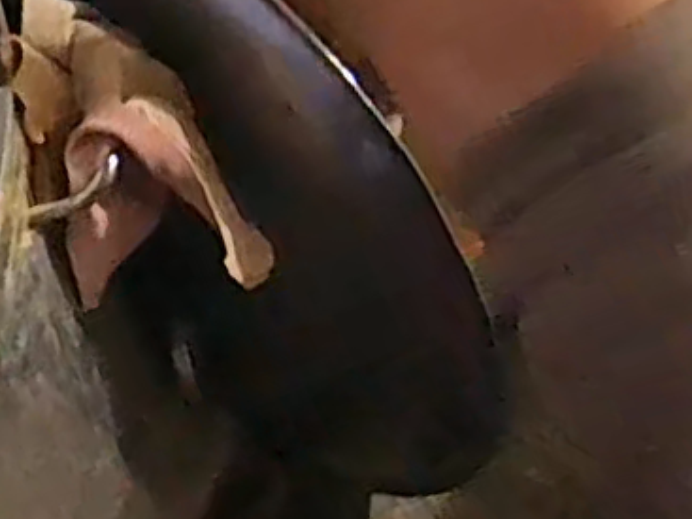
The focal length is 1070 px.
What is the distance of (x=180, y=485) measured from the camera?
1041mm

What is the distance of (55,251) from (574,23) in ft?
1.594

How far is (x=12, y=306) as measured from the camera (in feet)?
1.971

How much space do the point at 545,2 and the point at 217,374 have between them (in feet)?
2.868

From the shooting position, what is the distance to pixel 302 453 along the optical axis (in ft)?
3.675

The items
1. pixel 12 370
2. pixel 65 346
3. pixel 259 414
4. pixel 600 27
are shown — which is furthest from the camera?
pixel 259 414

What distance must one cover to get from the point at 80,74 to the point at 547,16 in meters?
0.431

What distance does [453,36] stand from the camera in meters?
0.282

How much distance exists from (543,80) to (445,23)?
0.103 feet

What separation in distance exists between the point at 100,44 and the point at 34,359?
19.8 cm

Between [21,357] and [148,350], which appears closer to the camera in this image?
[21,357]

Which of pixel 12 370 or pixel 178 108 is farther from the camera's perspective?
pixel 178 108

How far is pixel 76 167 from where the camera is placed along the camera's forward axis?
0.616 m

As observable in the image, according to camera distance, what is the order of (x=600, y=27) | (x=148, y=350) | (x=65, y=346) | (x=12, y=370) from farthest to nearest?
(x=148, y=350) > (x=65, y=346) > (x=12, y=370) > (x=600, y=27)

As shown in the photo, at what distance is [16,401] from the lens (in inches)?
24.74

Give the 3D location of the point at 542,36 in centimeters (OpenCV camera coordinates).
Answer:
(4.8, -5.5, 26.8)

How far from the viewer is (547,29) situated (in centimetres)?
26.7

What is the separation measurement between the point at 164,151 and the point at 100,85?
6.1 cm

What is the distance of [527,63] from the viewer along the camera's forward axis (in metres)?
0.271

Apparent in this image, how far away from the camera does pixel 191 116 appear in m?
0.709

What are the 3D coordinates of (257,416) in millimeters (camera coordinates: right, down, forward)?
(-93, 163, 1117)

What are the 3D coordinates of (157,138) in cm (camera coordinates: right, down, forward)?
(-11.1, -7.1, 61.9)

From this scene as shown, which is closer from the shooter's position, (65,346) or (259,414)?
(65,346)
